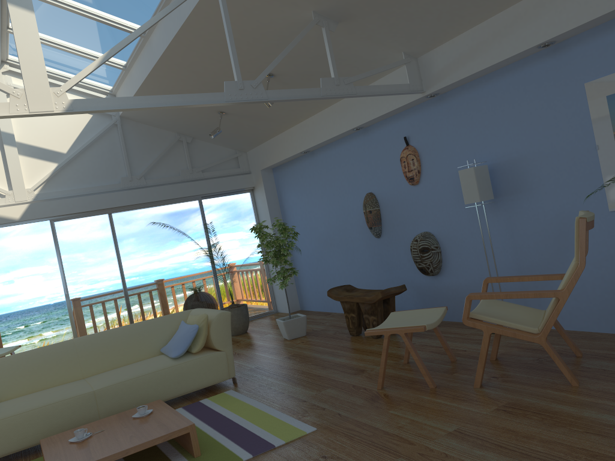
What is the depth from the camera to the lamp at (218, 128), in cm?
680.6
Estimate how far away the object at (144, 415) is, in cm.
357.2
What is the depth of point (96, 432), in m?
3.357
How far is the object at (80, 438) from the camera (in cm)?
332.4
